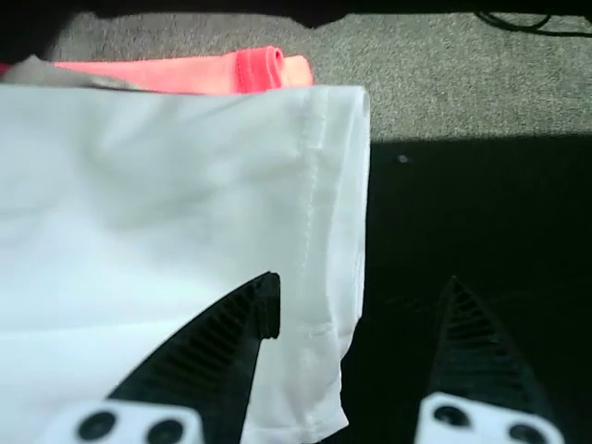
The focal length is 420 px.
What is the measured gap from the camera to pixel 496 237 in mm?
282

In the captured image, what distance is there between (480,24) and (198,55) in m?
0.196

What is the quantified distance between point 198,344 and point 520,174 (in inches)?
10.62

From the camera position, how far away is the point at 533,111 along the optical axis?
0.298 meters

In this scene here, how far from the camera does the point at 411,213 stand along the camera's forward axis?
270mm

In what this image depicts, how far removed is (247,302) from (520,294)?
0.235m

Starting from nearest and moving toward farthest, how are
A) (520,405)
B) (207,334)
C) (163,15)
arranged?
(520,405) < (207,334) < (163,15)

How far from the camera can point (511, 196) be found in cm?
28.8

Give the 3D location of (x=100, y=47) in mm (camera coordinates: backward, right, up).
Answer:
(-236, -107, 94)

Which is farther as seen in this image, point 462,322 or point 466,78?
point 466,78

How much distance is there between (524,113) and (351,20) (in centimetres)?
13.8

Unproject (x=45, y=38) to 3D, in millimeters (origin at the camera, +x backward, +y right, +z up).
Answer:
(-230, -134, 97)

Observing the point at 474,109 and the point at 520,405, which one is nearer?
the point at 520,405

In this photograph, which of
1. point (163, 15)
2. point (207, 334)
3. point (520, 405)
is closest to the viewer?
point (520, 405)

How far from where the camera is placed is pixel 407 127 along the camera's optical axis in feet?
0.903

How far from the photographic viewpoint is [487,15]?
0.969 ft

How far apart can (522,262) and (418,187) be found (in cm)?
8.8

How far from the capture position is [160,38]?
0.244 metres

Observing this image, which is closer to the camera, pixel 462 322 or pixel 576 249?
pixel 462 322

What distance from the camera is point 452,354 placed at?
96 millimetres

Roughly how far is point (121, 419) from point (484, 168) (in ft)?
0.894

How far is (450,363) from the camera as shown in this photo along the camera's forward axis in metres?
0.093

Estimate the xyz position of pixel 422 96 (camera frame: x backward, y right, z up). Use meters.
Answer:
(-0.279, 0.087, 0.079)
